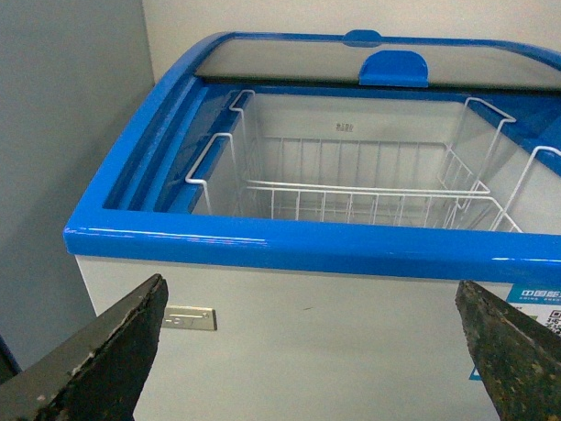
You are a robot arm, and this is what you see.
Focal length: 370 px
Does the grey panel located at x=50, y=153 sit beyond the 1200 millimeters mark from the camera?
no
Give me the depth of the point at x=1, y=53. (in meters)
0.404 meters
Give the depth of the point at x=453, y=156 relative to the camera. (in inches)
27.4 inches
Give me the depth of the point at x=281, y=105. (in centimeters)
71.1 centimeters
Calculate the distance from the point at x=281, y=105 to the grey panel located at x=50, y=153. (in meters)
0.403 meters
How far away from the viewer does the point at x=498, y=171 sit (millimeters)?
553 millimeters
